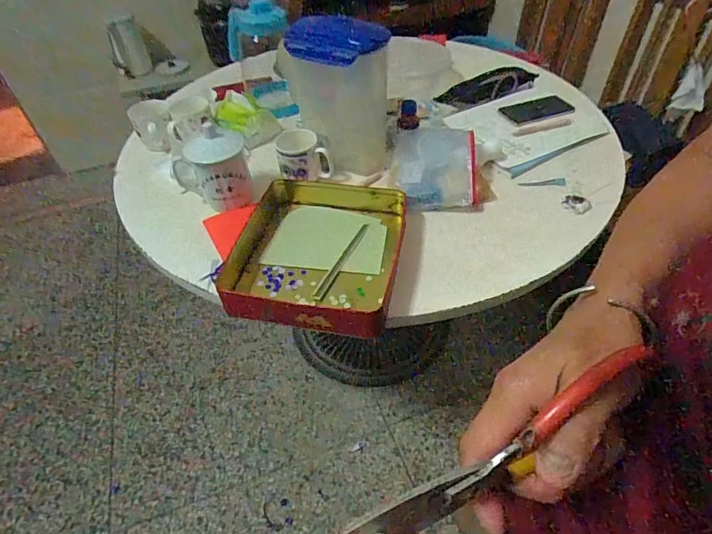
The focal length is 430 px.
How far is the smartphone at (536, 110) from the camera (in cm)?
101.8
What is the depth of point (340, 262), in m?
0.695
